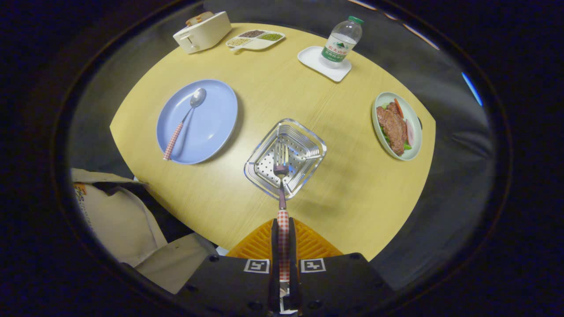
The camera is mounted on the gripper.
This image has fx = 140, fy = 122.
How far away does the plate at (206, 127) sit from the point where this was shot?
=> about 27.0 cm
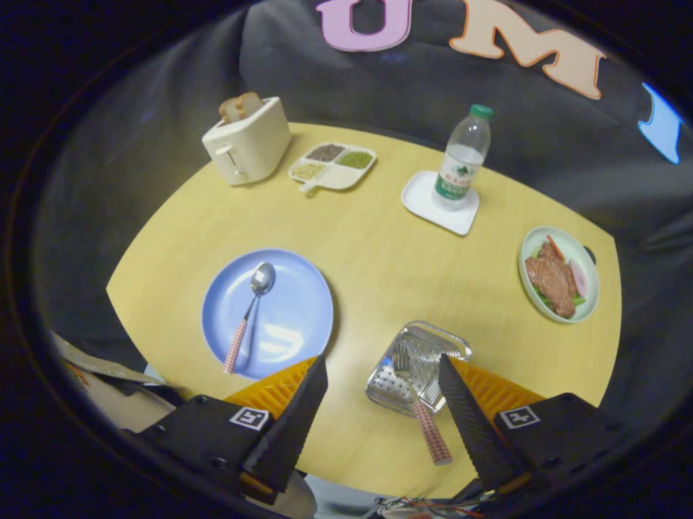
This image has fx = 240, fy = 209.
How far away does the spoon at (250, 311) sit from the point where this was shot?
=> about 31.6 cm
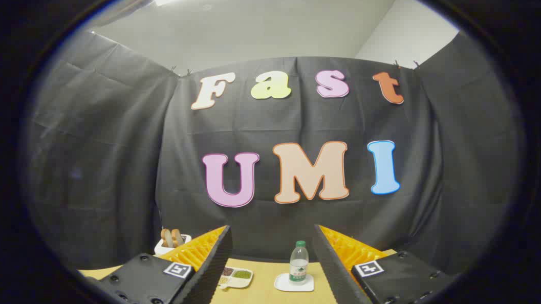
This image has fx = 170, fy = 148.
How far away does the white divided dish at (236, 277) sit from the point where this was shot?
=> about 45.2 cm
